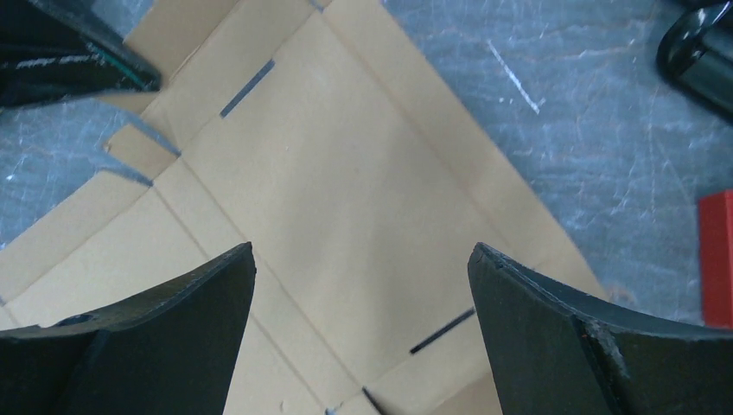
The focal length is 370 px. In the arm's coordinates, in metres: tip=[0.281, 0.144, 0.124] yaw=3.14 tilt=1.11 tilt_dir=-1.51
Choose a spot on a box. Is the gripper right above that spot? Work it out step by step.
Box: at (340, 168)
Going straight down, the gripper lands at: (381, 268)
Offset right in the image ≈ -0.026 m
Offset up in the image ≈ 0.066 m
Image right, in the arm's axes = (cos(yaw), sin(yaw)) = (cos(3.14), sin(3.14)) = (-1.000, 0.002)
Image up, in the arm's axes = (-sin(yaw), cos(yaw)) = (-0.002, -1.000)
Move = offset right × image right + offset up × image up = -0.026 × (-1.000, 0.002) + 0.066 × (-0.002, -1.000) = (0.026, -0.066) m
New position = tip + move = (0.281, 0.144) + (0.026, -0.066) = (0.307, 0.078) m
Length of the move = √(0.026² + (-0.066)²) = 0.071 m
Lined up (within 0.02 m)? 0.071 ≥ 0.02, so no
